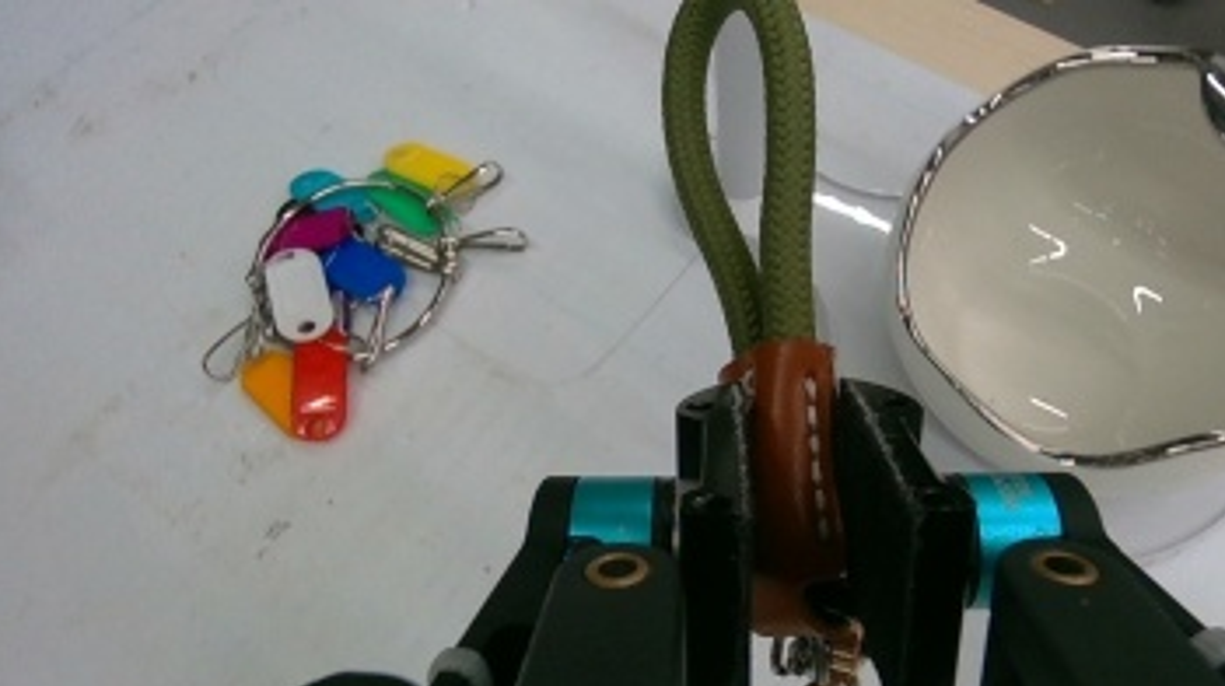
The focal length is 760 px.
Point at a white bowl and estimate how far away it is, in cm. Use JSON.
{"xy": [1132, 243], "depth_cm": 26.5}
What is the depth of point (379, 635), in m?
0.269
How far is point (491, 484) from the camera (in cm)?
29.0
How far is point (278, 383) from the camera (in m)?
0.304
